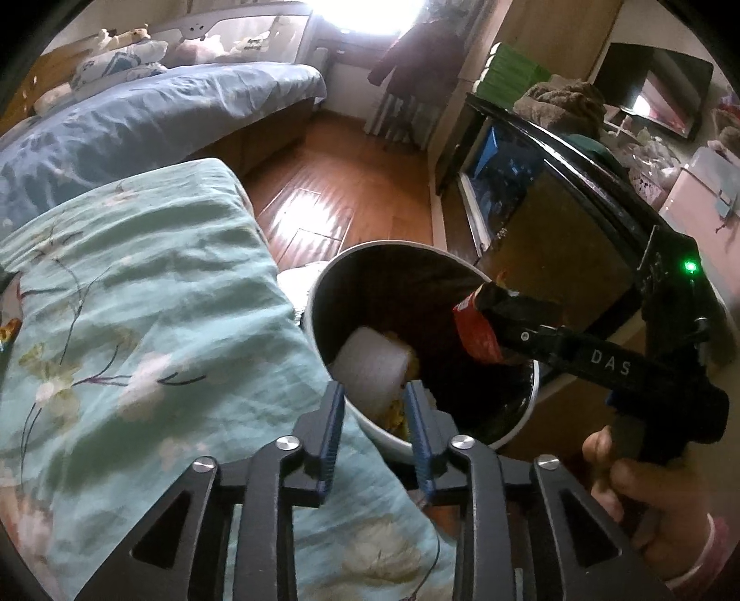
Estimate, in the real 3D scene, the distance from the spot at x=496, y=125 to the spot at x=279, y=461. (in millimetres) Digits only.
1094
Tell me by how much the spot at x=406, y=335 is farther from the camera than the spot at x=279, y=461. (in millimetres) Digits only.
264
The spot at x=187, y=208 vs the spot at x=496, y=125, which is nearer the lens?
spot at x=187, y=208
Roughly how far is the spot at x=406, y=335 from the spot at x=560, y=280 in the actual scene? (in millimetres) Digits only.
249
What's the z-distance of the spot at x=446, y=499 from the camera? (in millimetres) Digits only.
67
